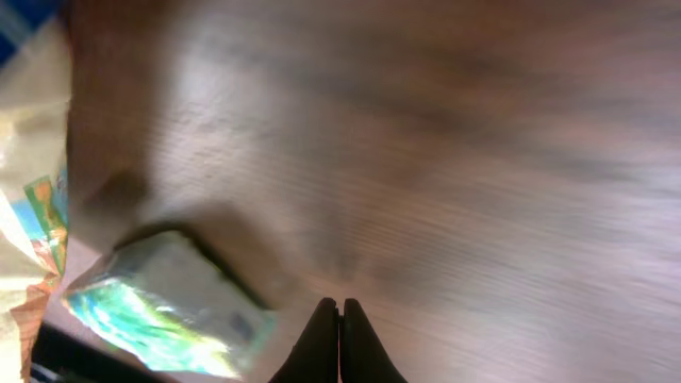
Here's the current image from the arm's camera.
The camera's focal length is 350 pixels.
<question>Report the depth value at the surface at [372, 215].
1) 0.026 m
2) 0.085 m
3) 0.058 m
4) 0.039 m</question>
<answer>2)</answer>
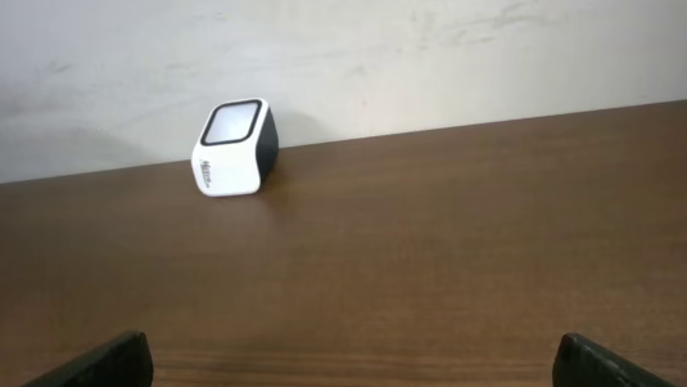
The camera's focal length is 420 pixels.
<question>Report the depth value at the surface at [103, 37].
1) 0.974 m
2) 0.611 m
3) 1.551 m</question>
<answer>2)</answer>
